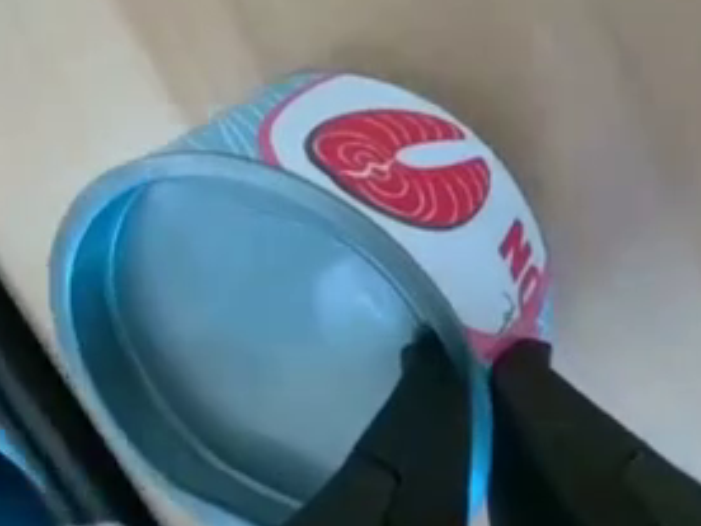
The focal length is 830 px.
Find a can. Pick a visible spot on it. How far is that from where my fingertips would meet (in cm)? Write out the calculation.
Where the fingertips would meet: pixel (494, 368), depth ≈ 10.9 cm
Can: pixel (295, 308), depth ≈ 12.0 cm
Ahead = object depth - fingertip depth = 12.0 - 10.9 = 1.1 cm
Right of the fingertips ≈ -2.8 cm
Down from the fingertips ≈ -0.7 cm
Total distance = sqrt(ahead^2 + right^2 + down^2) = sqrt(1.1^2 + (-2.8)^2 + (-0.7)^2) = 3.1 cm
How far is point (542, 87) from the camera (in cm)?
11.2
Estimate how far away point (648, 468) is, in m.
0.068
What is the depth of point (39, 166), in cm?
15.9
